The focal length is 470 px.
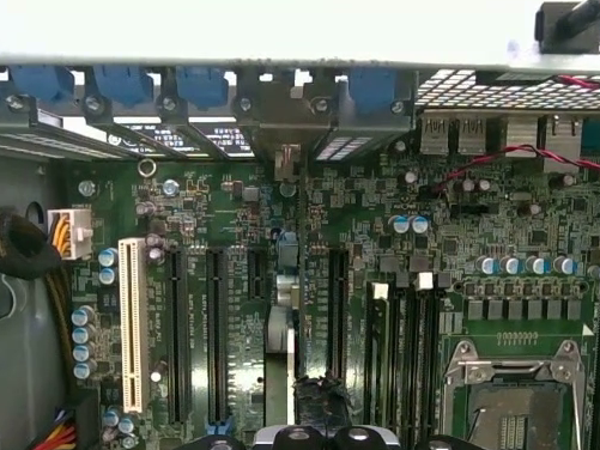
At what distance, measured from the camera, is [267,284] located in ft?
0.781

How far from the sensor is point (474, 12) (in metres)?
0.088

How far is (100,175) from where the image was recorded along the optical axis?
0.232 meters

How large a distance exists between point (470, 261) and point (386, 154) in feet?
0.229

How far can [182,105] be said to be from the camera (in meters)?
0.126

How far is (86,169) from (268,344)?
13.2 cm

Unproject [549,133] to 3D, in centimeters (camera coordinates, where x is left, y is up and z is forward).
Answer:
(-11.1, 4.1, 21.2)

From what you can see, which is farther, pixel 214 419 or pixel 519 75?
pixel 214 419

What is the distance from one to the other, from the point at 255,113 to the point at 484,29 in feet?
0.197

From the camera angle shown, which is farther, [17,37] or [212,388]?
[212,388]

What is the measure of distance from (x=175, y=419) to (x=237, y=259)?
0.294 feet

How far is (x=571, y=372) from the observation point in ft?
0.803

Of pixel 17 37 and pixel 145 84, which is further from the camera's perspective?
pixel 145 84

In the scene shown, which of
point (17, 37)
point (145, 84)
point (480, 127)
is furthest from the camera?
point (480, 127)

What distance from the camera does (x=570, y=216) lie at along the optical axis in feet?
0.799

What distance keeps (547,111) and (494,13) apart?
137 mm

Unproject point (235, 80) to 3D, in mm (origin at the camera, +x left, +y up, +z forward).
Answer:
(17, 37, 124)

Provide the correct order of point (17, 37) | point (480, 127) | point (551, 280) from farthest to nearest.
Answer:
1. point (551, 280)
2. point (480, 127)
3. point (17, 37)

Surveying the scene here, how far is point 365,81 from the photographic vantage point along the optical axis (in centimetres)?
11.7

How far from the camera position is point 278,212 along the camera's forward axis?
0.778ft

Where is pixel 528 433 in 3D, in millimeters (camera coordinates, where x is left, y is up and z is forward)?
(-122, -112, 246)

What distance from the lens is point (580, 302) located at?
23.9 centimetres

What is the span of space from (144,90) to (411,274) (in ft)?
0.529
